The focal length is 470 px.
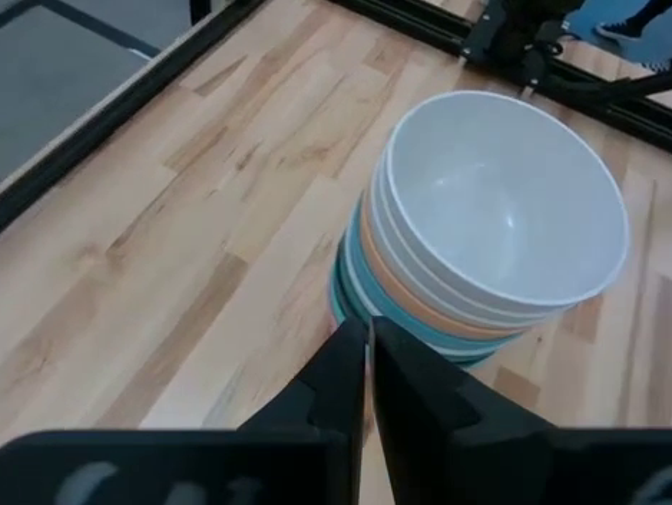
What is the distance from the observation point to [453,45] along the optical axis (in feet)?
2.32

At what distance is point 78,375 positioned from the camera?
38.8cm

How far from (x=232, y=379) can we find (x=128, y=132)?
31.7 centimetres

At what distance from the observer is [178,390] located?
397mm

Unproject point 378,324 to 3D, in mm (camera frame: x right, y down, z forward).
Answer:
(9, 16, 101)

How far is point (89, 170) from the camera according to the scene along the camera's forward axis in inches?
19.52

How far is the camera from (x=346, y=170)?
561 mm

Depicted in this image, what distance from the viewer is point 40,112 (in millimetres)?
1614

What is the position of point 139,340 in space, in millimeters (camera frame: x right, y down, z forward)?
(-178, 80, 412)

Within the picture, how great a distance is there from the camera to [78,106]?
1.66m

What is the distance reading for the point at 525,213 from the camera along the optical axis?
0.32 meters

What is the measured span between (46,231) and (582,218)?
0.47 meters

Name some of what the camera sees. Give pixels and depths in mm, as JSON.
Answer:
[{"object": "white bowl", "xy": [503, 210], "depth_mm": 324}]

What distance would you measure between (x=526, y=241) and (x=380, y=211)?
11.2 cm

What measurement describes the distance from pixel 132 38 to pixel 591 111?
6.077 ft

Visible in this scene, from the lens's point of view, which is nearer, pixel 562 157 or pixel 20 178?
pixel 562 157

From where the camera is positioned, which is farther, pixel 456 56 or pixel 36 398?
pixel 456 56

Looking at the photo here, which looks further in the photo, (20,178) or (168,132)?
(168,132)
